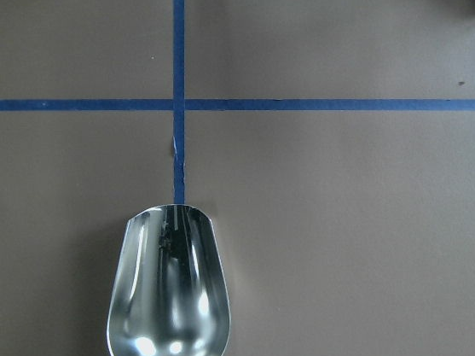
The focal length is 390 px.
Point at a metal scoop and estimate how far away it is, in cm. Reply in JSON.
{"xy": [168, 300], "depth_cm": 33.0}
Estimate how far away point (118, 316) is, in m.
0.320
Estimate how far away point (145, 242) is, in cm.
33.5
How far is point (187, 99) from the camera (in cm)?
35.4
